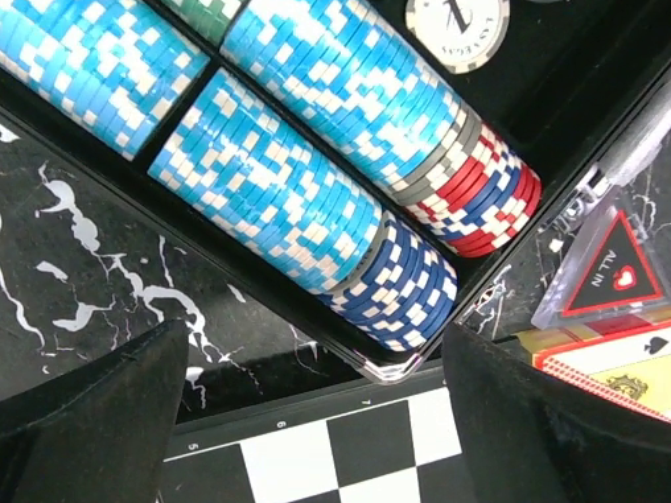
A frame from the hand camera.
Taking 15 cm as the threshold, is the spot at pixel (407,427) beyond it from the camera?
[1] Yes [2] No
[1] Yes
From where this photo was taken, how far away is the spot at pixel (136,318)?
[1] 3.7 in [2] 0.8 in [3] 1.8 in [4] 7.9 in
[4] 7.9 in
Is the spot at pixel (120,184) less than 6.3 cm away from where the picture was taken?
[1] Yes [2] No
[2] No
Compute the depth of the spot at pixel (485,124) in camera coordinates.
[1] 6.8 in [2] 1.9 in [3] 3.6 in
[1] 6.8 in
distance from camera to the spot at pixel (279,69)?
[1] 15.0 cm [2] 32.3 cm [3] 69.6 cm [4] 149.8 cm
[1] 15.0 cm
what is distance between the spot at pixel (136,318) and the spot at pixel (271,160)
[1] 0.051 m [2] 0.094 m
[2] 0.094 m
